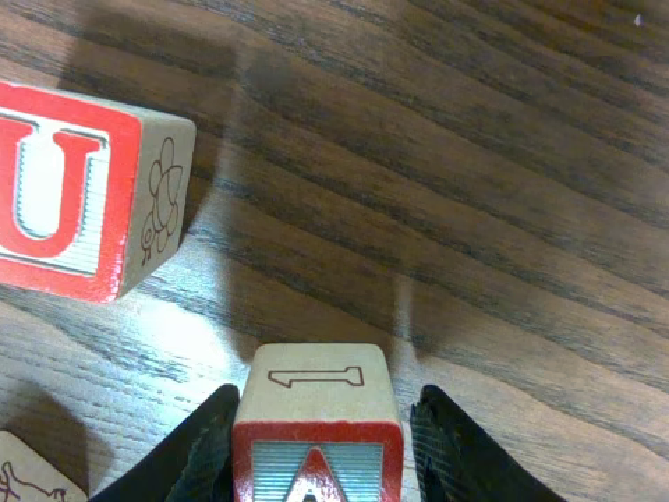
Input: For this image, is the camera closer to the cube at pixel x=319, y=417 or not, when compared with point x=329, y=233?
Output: Yep.
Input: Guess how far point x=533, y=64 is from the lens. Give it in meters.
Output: About 0.092 m.
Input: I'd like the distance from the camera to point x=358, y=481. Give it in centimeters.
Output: About 7.8 cm.
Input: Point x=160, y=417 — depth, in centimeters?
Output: About 11.0 cm.
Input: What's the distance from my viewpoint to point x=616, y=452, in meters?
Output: About 0.116 m.
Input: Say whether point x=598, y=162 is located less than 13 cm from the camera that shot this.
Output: Yep.
